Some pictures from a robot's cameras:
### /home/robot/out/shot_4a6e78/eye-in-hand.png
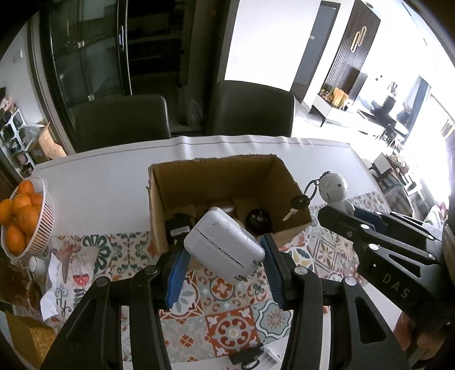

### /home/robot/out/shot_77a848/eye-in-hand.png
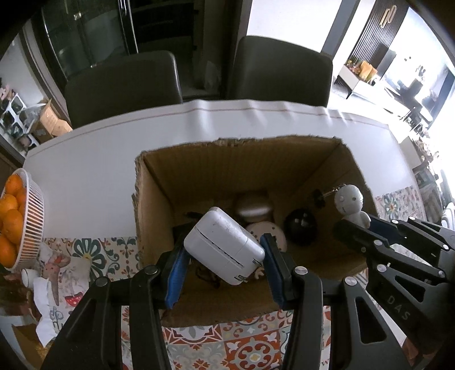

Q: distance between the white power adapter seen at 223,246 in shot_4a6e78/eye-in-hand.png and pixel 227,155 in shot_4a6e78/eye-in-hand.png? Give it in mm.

About 449 mm

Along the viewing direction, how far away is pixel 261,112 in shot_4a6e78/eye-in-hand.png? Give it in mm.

About 699 mm

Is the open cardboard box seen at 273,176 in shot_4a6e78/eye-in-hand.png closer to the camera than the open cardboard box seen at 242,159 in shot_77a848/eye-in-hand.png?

No

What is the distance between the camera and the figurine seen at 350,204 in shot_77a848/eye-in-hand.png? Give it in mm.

About 117 mm

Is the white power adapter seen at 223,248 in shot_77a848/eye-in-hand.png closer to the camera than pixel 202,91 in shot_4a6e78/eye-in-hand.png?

Yes

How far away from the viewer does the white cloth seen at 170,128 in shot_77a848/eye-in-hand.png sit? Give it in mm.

About 347 mm

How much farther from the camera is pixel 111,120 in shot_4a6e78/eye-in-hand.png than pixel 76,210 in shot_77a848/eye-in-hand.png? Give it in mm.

201 mm

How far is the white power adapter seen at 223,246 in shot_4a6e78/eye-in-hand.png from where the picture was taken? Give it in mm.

About 93 mm

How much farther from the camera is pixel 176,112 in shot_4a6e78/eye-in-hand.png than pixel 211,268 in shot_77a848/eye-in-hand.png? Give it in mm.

1658 mm

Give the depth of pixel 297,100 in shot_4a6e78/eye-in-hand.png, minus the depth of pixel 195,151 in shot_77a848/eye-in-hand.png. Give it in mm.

2554 mm

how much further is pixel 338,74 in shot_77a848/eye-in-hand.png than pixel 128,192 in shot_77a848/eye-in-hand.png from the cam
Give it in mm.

About 1439 mm

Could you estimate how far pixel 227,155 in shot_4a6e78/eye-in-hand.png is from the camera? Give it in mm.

About 518 mm

